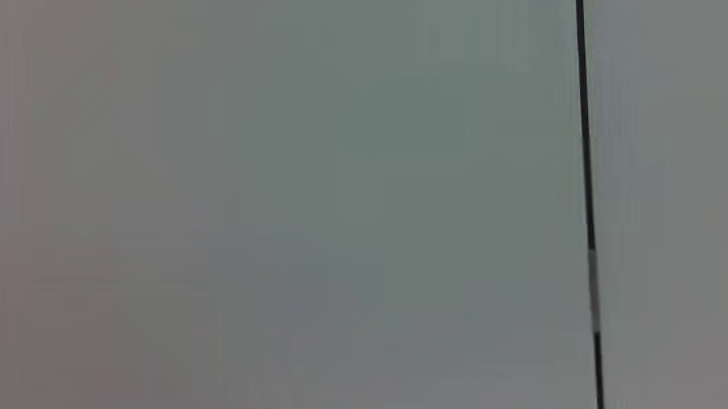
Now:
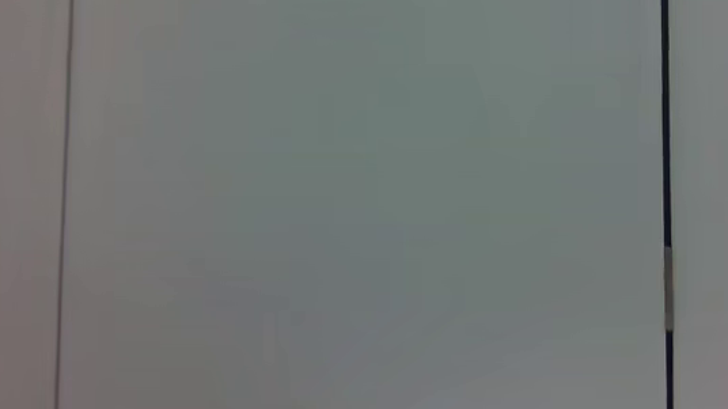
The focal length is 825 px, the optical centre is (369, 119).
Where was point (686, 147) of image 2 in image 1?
[605, 151]
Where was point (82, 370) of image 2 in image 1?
[10, 397]
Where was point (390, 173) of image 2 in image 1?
[319, 185]
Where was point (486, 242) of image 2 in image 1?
[416, 252]
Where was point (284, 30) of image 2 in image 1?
[209, 44]
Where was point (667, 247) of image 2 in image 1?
[591, 250]
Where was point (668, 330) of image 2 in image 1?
[596, 332]
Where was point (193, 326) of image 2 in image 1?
[124, 348]
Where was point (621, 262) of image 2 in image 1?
[547, 267]
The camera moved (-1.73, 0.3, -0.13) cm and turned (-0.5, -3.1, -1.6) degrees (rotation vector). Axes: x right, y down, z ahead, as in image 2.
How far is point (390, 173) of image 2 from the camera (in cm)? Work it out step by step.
Same point in image 1: (319, 185)
Lens distortion: small
Without the rotation = (319, 185) rotated by (0.5, 3.1, 1.6) degrees = (362, 177)
Disparity in x = 362 - 390 = -28 px
Pixels from centre = 362 - 369 = -7 px
Depth = (focal length * move right - pixels from centre * move ahead) / disparity = (825 * (-1.73) - (-7) * (-0.13)) / (-28) = (-1427.25 - 0.91) / (-28) = -1428.16 / (-28) = 51.0 cm
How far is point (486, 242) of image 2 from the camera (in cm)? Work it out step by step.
Same point in image 1: (416, 252)
Lens distortion: small
Without the rotation = (416, 252) rotated by (0.5, 3.1, 1.6) degrees = (457, 247)
Disparity in x = 457 - 486 = -29 px
Pixels from centre = 457 - 369 = 88 px
Depth = (focal length * move right - pixels from centre * move ahead) / disparity = (825 * (-1.73) - 88 * (-0.13)) / (-29) = (-1427.25 - (-11.44)) / (-29) = -1415.81 / (-29) = 48.8 cm
